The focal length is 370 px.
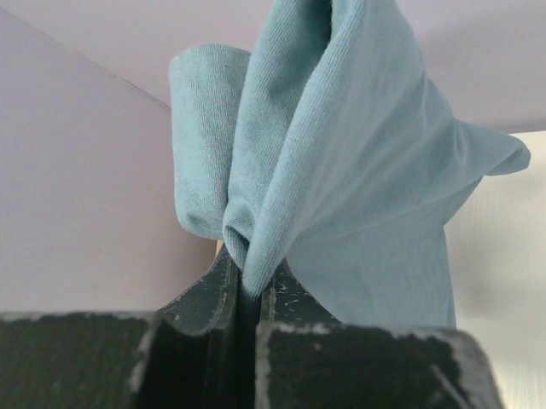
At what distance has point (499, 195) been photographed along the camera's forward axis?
1.313 feet

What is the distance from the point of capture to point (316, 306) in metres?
0.084

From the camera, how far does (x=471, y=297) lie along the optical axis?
39.0cm

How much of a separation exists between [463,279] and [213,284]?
0.379 metres

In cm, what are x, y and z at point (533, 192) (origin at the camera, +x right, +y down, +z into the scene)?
(27.5, -1.3, 38.4)

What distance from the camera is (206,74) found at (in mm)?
134

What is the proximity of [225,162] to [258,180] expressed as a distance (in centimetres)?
2.0

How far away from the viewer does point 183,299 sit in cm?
8.9

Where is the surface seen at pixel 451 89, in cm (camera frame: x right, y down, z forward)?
(17.8, -11.4, 36.4)

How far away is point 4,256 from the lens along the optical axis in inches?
13.41

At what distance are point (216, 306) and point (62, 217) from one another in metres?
0.370

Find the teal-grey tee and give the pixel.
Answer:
(340, 162)

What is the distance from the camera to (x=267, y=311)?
0.080 m

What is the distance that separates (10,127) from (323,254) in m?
0.344

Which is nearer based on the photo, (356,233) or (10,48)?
(356,233)

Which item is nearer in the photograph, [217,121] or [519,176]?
[217,121]

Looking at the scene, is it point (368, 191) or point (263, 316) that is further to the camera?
point (368, 191)

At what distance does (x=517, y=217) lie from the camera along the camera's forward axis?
1.267 ft
